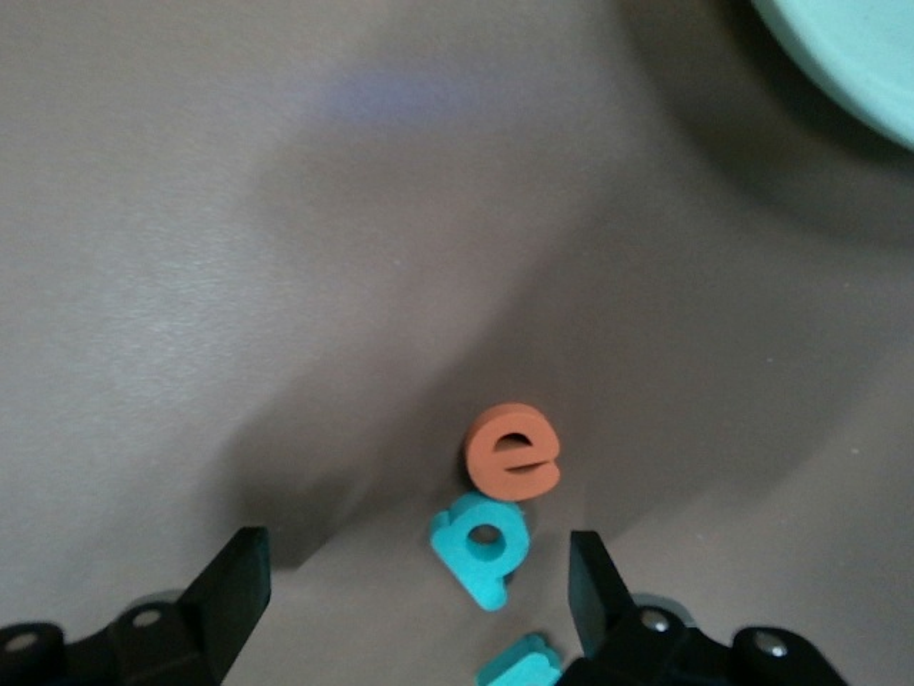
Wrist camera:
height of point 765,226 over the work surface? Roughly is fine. around 0 mm
